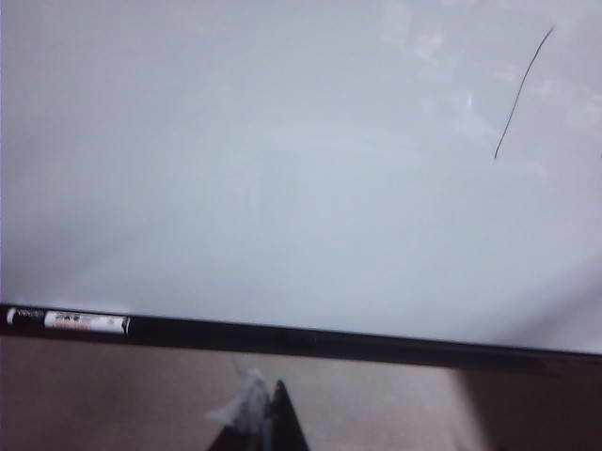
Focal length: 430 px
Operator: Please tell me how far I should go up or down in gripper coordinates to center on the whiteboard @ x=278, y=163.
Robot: Down 2.1 in.
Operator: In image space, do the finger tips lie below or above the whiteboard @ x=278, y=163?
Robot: Below.
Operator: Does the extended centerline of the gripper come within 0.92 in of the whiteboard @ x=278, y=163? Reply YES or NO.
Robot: NO.
